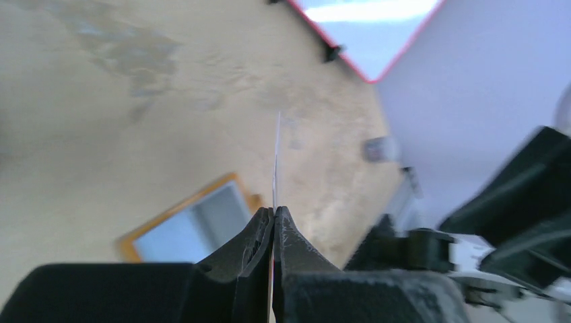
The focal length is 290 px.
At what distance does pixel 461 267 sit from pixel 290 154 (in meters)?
0.350

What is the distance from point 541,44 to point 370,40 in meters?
0.313

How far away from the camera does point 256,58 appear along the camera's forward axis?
441mm

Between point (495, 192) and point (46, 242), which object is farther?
point (46, 242)

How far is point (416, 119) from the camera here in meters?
0.732

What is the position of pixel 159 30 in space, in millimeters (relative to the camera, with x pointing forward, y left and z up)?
(333, 151, 155)

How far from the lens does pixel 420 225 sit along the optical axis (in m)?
0.844

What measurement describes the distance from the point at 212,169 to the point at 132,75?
5.33 inches

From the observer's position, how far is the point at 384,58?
609mm

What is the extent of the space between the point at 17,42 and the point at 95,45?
0.057 m

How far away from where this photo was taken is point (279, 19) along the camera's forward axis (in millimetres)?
494

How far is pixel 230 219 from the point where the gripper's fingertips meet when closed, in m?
0.237

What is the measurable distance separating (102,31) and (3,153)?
14.5 cm

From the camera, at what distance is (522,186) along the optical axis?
0.218 meters

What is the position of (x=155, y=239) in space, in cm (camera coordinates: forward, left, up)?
(30.0, 14.1, -7.8)

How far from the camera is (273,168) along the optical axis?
0.440 meters

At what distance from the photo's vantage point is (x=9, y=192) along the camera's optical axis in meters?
0.225

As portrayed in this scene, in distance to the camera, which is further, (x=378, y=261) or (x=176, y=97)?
(x=378, y=261)

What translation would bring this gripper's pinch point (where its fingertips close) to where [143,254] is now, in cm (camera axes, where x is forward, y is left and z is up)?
(14.3, 14.0, -6.6)

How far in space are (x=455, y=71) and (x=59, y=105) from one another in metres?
0.706

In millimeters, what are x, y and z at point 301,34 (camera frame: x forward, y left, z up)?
(534, -22, 240)

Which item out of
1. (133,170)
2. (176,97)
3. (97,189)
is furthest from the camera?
(176,97)

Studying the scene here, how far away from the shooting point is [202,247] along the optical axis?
1.101 feet

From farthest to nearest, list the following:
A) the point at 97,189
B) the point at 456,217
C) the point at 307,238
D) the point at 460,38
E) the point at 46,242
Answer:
the point at 460,38 > the point at 307,238 > the point at 97,189 > the point at 46,242 > the point at 456,217

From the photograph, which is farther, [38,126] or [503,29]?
[503,29]

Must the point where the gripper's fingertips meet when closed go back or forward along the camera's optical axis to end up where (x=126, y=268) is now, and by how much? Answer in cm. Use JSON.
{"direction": "back", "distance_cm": 11.5}

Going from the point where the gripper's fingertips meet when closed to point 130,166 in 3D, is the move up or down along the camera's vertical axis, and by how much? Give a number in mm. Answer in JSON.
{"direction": "up", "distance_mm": 23}
